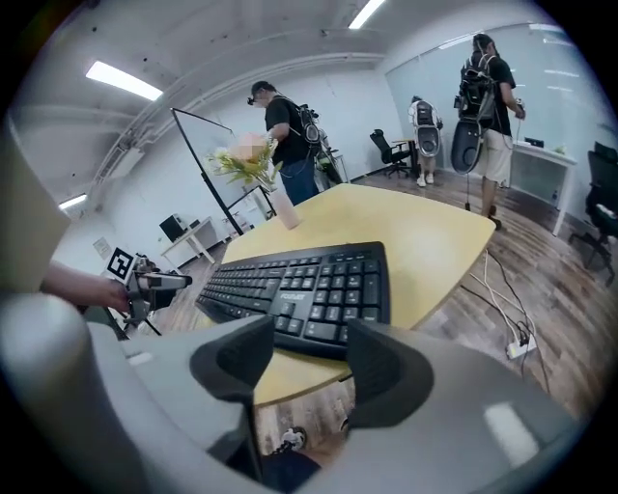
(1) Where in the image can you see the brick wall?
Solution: I can't see the brick wall here.
(2) Point to a keyboard, then give the depth in m.
Solution: column 300, row 286, 0.201 metres
